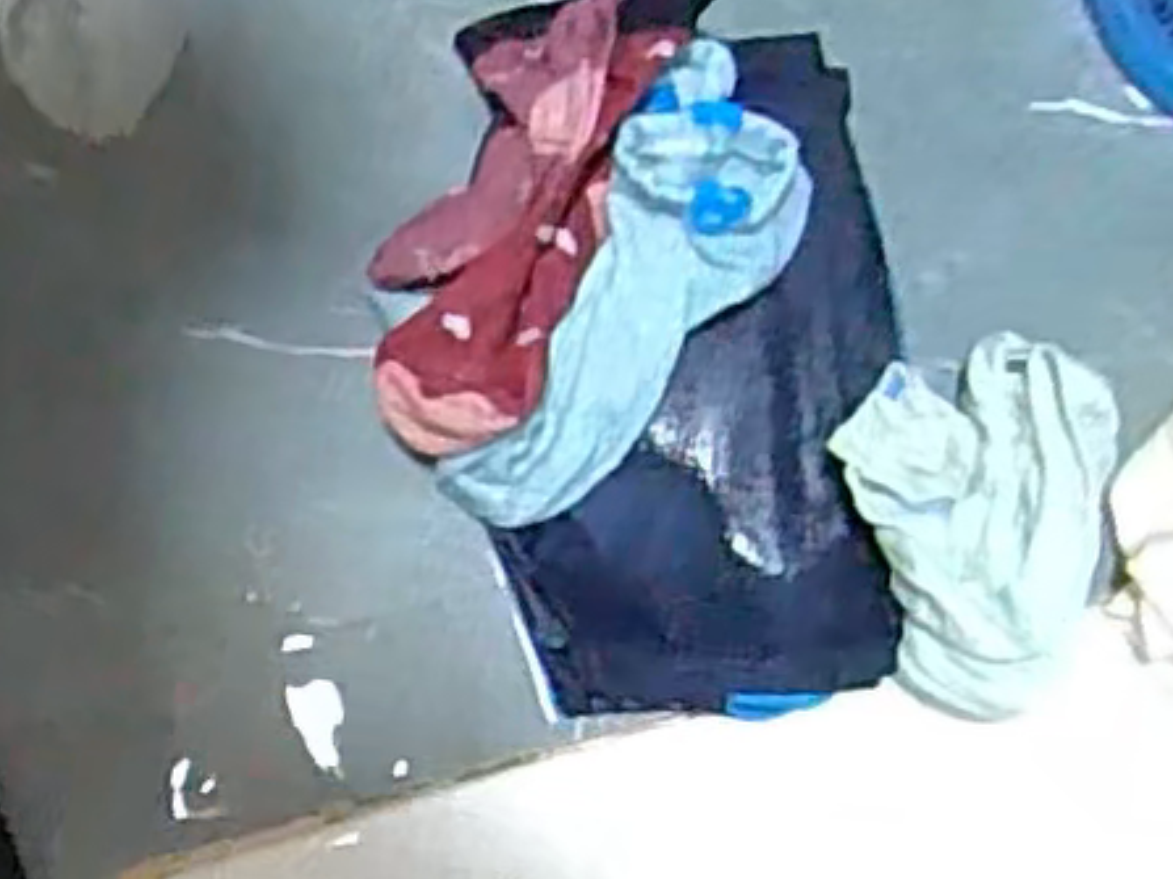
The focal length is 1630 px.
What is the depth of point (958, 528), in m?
0.475
